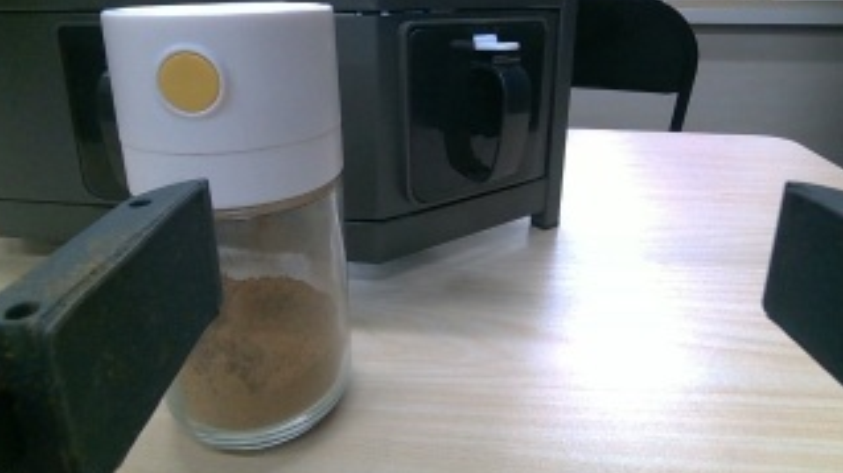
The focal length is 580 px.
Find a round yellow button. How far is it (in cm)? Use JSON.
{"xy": [188, 72], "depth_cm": 16.2}
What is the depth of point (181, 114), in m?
0.166
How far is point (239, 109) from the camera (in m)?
0.168
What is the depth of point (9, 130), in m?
0.302
